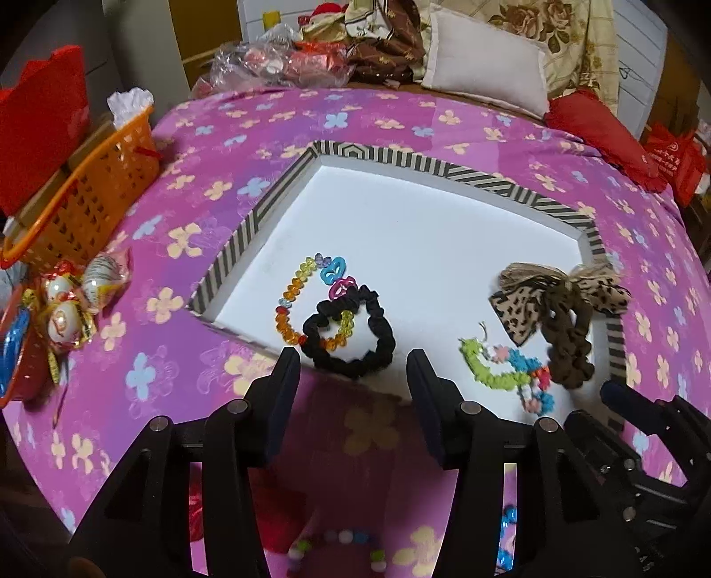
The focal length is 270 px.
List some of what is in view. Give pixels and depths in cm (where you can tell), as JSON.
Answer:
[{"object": "pastel bead bracelet", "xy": [337, 547]}, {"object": "rainbow bead bracelet", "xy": [282, 319]}, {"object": "leopard bow", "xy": [565, 315], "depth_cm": 16.3}, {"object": "orange basket", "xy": [84, 205]}, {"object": "black scrunchie", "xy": [350, 334], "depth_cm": 18.8}, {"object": "shallow striped-rim tray", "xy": [284, 187], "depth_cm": 24.3}]

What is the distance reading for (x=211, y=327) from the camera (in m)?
0.17

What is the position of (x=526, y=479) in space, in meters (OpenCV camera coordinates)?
(0.049, 0.053, 0.052)

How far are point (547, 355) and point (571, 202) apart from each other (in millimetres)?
259

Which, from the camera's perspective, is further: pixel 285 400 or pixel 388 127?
pixel 388 127

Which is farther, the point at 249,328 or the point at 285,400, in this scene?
the point at 249,328

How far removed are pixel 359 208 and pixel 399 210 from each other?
0.04 meters

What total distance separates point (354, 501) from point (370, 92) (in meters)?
0.65

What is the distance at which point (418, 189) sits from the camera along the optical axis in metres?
0.27

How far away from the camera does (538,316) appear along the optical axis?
183 mm

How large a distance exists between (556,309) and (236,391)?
0.24 m

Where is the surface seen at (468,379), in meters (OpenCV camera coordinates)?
(0.080, 0.061, 0.169)

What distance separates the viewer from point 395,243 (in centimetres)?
23.3

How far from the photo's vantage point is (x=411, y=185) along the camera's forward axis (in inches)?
10.80

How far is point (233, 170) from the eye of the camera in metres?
0.32

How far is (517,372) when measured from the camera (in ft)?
0.53

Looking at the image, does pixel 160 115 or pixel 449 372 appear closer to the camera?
pixel 449 372

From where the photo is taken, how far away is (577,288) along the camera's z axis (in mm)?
169
